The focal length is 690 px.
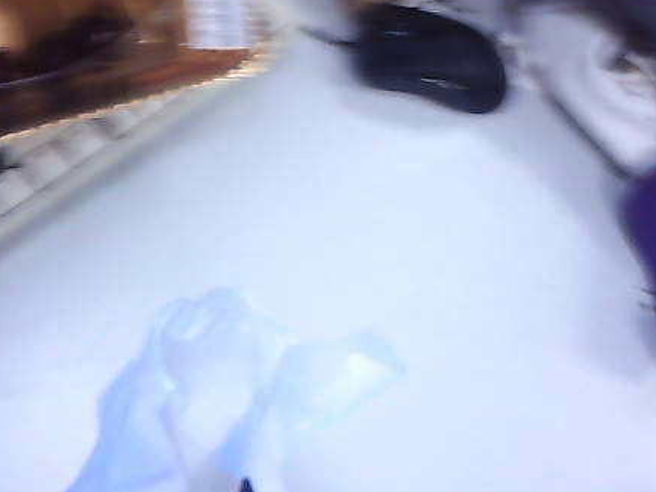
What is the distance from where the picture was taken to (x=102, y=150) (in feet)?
1.26

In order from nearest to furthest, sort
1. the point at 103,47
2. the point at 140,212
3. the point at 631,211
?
the point at 103,47, the point at 140,212, the point at 631,211

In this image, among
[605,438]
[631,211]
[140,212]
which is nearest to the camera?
[140,212]

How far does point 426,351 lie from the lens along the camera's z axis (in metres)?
0.44

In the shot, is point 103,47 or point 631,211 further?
point 631,211

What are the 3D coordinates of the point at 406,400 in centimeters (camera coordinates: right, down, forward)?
(4.7, 9.4, 42.6)

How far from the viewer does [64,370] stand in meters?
0.38

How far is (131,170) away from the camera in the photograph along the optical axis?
42.2 centimetres

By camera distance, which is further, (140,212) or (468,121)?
(468,121)

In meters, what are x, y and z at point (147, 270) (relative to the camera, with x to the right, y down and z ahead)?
(-0.108, 0.015, 0.407)

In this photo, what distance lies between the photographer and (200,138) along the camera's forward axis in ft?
1.45

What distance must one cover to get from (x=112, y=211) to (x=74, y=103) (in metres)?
0.08

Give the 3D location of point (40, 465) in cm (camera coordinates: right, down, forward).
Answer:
(-15.1, 11.5, 36.0)

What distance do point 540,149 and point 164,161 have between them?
0.893ft

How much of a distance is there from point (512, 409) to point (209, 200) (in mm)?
231

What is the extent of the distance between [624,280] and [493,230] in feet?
0.33

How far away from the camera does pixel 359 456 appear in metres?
0.41

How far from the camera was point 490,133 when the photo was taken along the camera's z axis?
0.51m

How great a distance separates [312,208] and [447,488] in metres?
0.19

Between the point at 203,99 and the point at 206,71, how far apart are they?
3.5 centimetres

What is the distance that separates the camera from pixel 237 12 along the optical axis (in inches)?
15.48

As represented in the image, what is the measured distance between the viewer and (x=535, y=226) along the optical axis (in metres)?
0.49

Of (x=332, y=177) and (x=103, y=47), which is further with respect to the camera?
(x=332, y=177)
